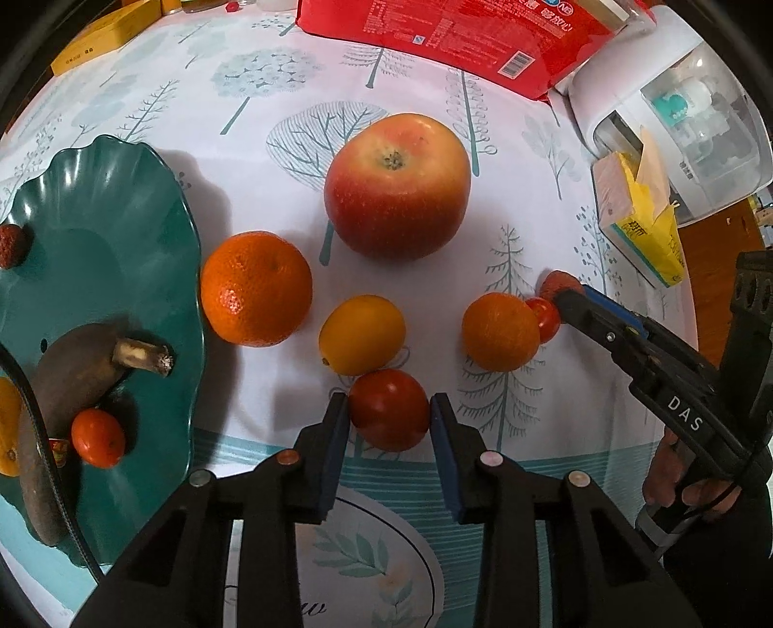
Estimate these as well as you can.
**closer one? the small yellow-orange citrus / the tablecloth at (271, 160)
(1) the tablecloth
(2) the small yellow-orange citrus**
2

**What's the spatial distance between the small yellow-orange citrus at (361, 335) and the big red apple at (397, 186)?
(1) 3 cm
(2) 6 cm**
2

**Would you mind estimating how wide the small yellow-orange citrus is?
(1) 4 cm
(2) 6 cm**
1

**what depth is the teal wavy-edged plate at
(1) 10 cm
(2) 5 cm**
1

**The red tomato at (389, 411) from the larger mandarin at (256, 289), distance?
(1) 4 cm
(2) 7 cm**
2

